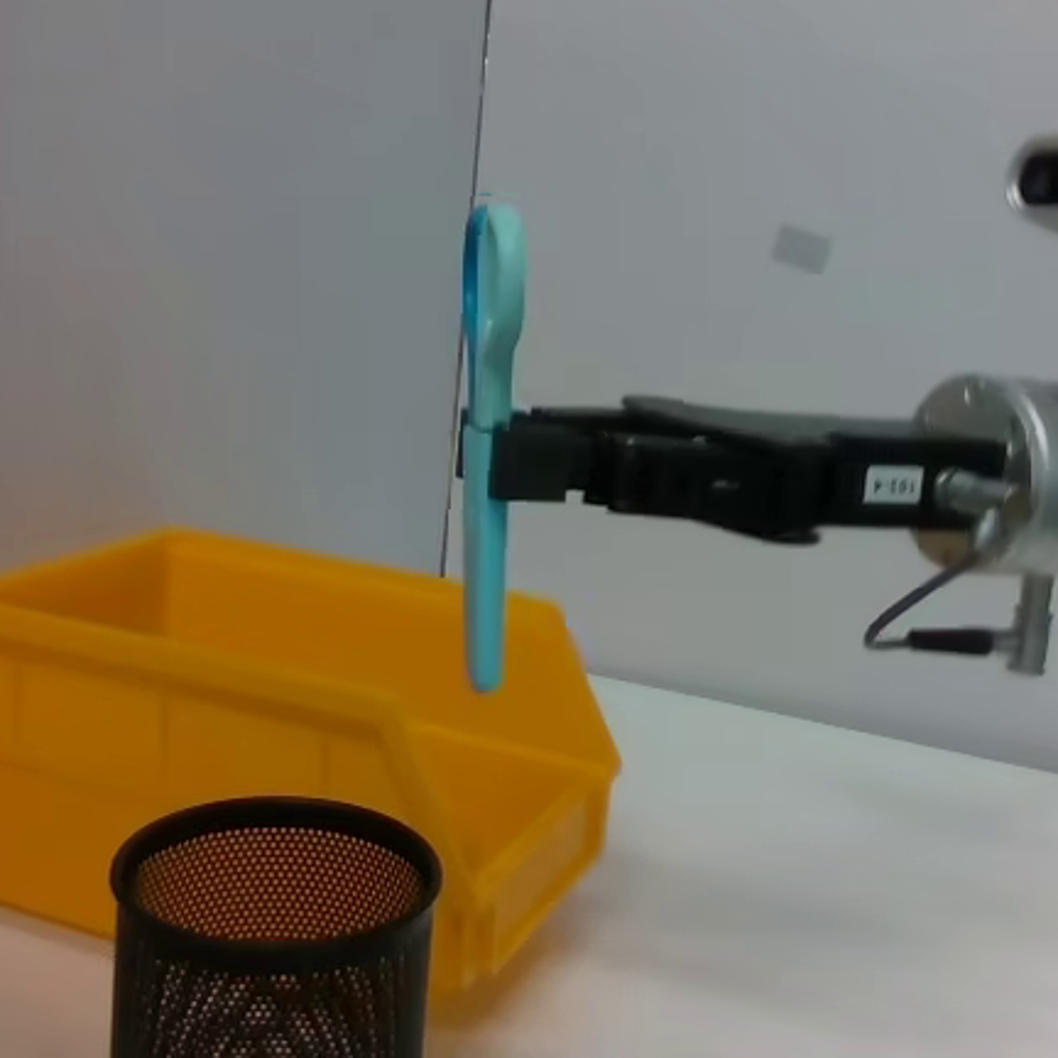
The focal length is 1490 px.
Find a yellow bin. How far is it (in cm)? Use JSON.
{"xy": [153, 677], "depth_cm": 49.8}
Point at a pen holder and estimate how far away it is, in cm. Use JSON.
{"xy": [273, 912], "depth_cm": 41.6}
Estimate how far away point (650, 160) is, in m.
0.84
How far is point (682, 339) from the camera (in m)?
0.85
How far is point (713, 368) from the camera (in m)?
0.84
